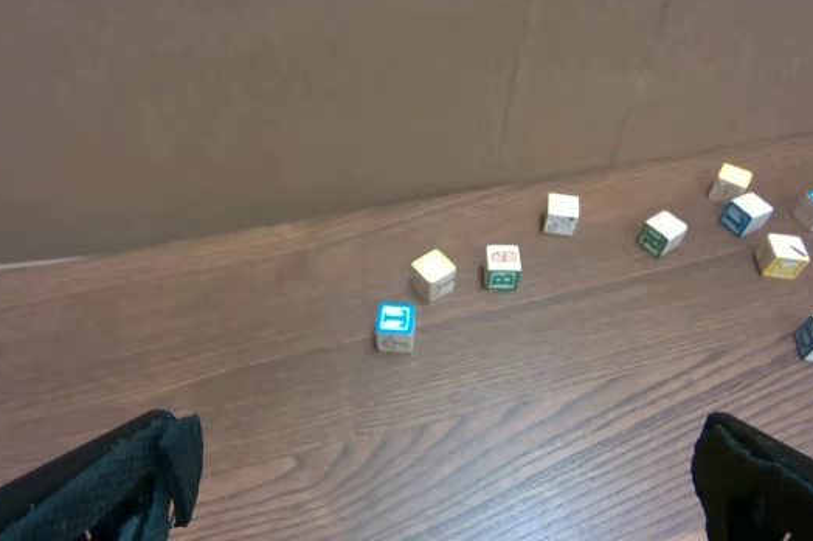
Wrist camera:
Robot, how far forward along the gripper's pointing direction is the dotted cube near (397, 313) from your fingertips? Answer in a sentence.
The approach-axis offset between the TCP and the dotted cube near (397, 313) is 29.0 cm.
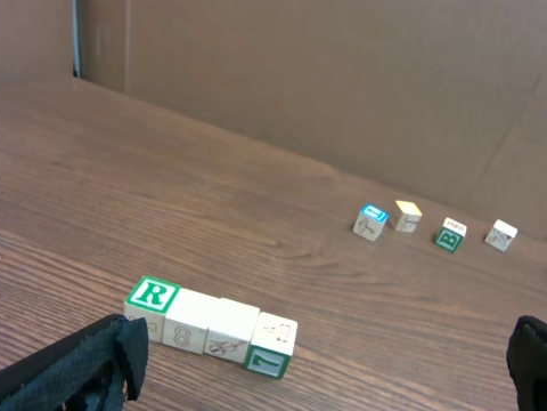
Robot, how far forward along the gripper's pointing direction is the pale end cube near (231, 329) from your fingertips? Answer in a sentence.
The approach-axis offset between the TCP and the pale end cube near (231, 329) is 12.2 cm.
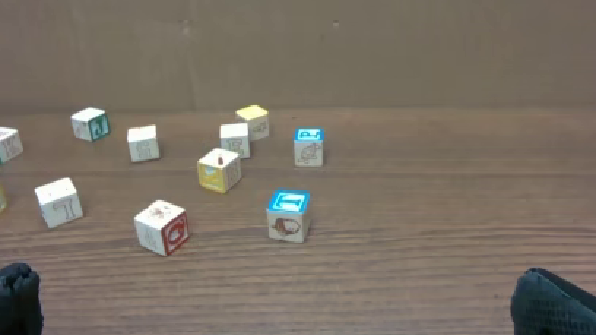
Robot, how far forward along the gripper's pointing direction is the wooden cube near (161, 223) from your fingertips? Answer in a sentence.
The approach-axis offset between the TCP and the wooden cube near (161, 223) is 23.6 cm.
